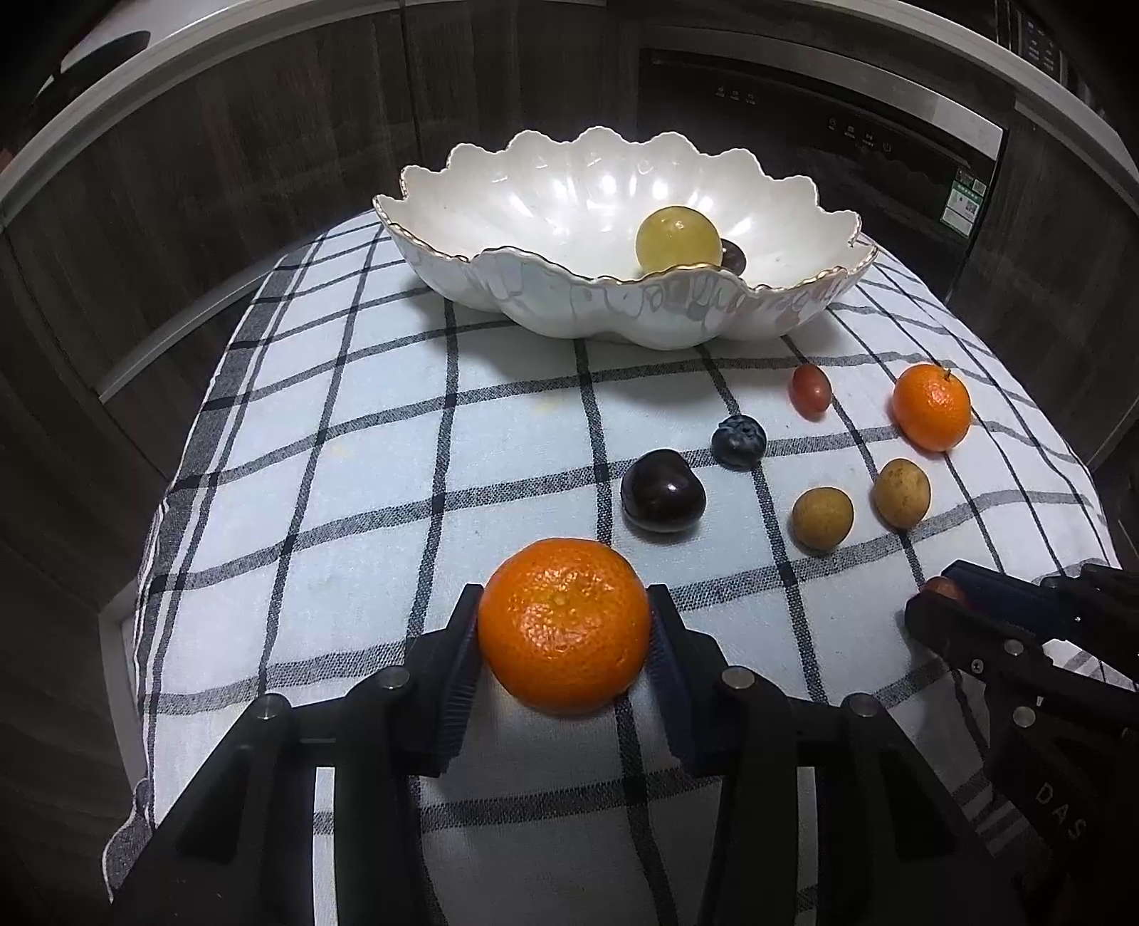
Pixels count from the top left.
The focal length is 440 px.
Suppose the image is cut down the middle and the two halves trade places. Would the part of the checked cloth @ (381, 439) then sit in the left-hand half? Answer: No.
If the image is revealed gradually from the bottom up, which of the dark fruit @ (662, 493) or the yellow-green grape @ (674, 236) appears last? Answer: The yellow-green grape.
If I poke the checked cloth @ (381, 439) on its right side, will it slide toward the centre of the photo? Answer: No.
